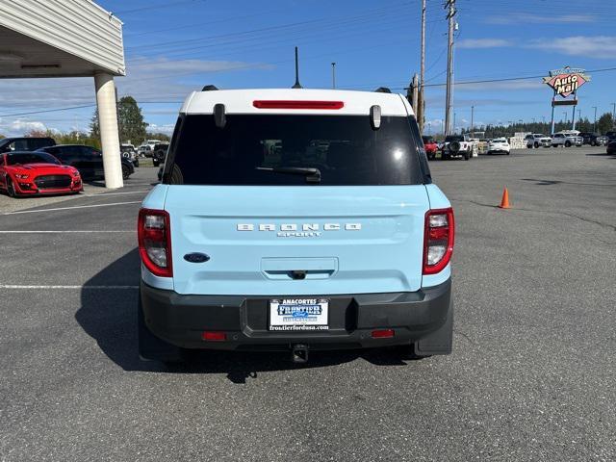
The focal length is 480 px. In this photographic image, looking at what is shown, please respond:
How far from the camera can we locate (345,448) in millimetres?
2691

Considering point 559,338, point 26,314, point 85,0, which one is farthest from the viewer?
point 85,0

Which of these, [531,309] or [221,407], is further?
[531,309]

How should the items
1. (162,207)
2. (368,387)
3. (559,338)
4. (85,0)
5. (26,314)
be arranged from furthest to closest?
(85,0), (26,314), (559,338), (368,387), (162,207)

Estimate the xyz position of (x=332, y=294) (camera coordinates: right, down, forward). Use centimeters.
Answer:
(15, 38, 286)

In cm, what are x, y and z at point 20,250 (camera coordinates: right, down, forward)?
(-482, 33, 802)

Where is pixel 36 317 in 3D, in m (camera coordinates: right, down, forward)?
(-2.76, 0.88, 4.85)

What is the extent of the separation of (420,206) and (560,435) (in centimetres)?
155

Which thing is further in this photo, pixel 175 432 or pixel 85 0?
pixel 85 0

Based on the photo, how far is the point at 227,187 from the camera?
284 cm

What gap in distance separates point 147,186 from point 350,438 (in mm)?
19635

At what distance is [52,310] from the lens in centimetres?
504

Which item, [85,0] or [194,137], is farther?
[85,0]

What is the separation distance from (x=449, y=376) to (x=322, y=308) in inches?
51.2

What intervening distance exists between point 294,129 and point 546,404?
243 cm

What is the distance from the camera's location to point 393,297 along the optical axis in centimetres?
290

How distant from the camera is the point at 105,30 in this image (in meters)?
18.4

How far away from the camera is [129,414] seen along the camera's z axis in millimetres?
3039

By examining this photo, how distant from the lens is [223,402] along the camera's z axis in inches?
125

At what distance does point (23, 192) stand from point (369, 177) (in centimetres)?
1572

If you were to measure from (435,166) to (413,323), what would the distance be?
3014 cm

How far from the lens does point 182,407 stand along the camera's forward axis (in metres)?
3.11

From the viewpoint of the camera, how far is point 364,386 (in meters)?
3.37
